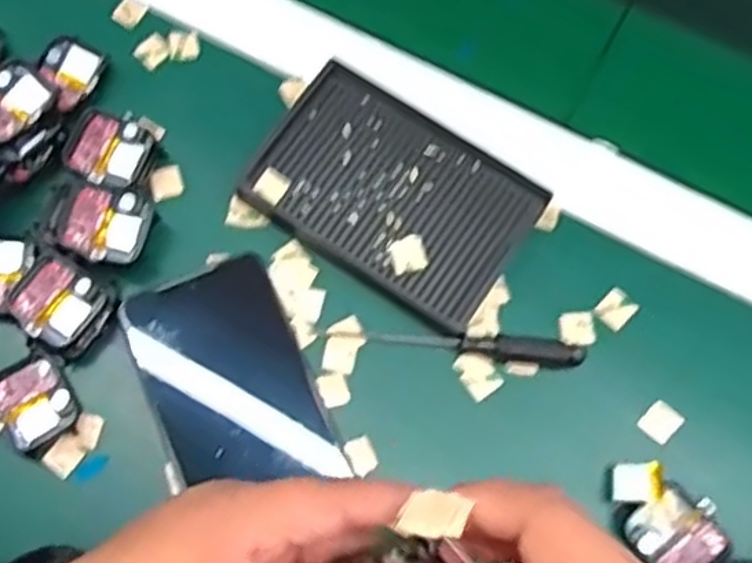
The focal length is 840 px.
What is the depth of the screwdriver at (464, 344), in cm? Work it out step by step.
Edge pixels: (325, 331), (585, 358)
Real size across the line of sight: about 13.0 cm
Size in pixels = sqrt((585 - 325)^2 + (358 - 331)^2) = 261 px
Distance = focal length * real size / size in pixels = 840 * 13.0 / 261 = 41.8 cm
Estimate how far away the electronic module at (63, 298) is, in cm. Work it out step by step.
Edge pixels: (18, 284), (101, 334)
Real size across the line of sight: about 4.9 cm
Size in pixels = sqrt((101 - 18)^2 + (334 - 284)^2) = 97 px
Distance = focal length * real size / size in pixels = 840 * 4.9 / 97 = 42.4 cm
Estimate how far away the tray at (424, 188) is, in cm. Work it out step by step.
Edge pixels: (278, 126), (504, 270)
Real size across the line of sight: about 13.9 cm
Size in pixels = sqrt((504 - 278)^2 + (270 - 126)^2) = 268 px
Distance = focal length * real size / size in pixels = 840 * 13.9 / 268 = 43.6 cm
